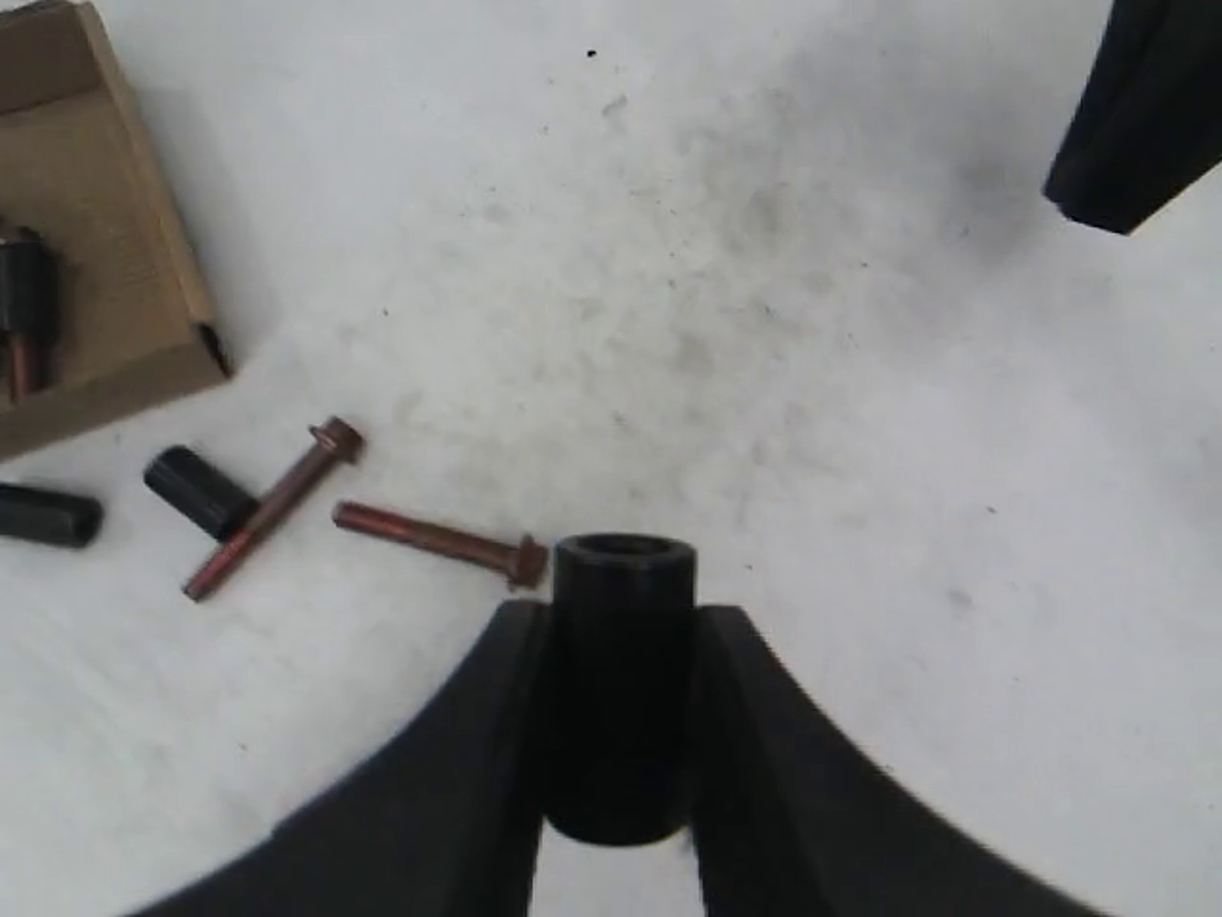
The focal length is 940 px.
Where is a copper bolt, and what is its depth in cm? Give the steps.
Location: (340, 444)
Edges: (197, 571), (351, 429)
Size in the image = √((351 − 197)² + (571 − 429)²) = 209 px
True size ≈ 7.1 cm
Depth = focal length × true size / size in the image = 940 × 7.1 / 209 = 31.9 cm
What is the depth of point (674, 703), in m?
0.11
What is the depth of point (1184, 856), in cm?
31.0
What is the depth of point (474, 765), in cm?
7.9
